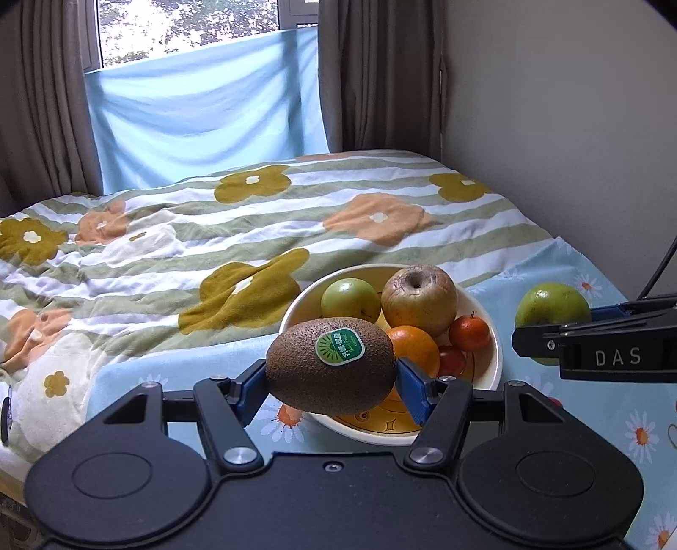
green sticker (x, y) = (340,347)
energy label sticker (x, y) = Energy label sticker not visible.
